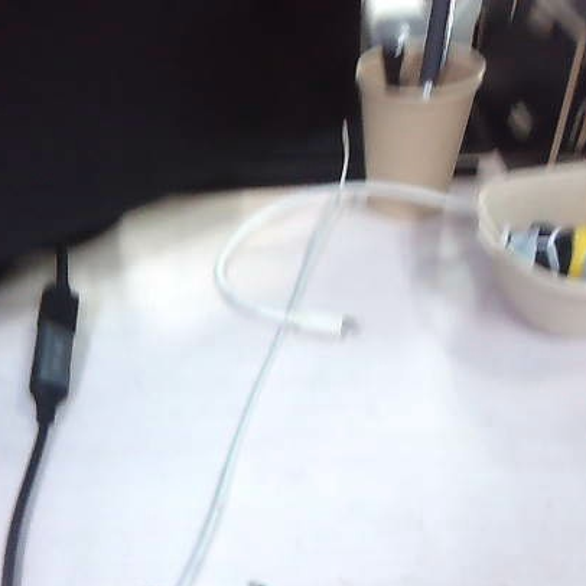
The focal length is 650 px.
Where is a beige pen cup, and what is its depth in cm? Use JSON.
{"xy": [413, 133], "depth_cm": 38.8}
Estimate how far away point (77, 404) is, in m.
0.331
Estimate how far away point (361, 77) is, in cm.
39.1
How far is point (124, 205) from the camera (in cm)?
37.6
